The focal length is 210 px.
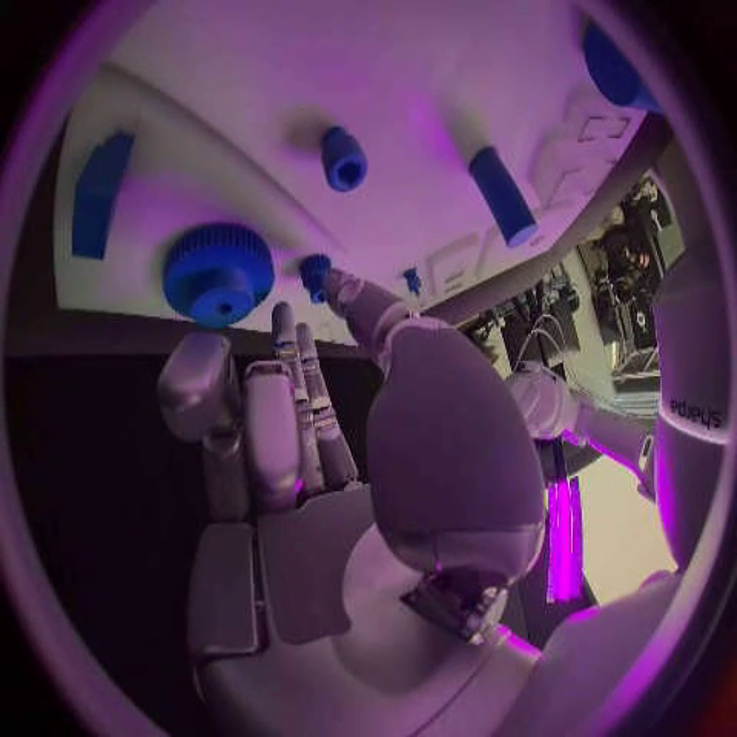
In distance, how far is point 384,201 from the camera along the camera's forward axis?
0.100 m

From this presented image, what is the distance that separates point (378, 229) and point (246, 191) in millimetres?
82

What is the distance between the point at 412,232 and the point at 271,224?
0.098 meters

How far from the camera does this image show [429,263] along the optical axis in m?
0.193

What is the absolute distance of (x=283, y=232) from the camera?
98mm

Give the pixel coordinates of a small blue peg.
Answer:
(315, 272)

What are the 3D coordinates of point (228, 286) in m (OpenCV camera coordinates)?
(-0.064, -0.031, 0.084)

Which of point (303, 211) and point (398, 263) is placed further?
point (398, 263)

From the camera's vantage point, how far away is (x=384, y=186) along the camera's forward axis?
8.9 cm

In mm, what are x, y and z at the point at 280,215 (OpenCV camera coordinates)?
(-41, -60, 87)

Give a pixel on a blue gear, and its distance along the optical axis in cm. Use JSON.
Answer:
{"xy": [220, 272], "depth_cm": 8.2}

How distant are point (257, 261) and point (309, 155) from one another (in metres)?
0.050

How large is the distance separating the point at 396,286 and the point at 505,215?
0.153 metres

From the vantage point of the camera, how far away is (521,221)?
2.61 inches

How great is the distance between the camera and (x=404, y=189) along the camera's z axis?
0.094 metres

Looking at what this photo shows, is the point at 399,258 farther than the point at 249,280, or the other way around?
the point at 399,258

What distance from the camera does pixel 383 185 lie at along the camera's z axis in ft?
0.288

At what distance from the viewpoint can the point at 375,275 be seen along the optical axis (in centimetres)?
18.4
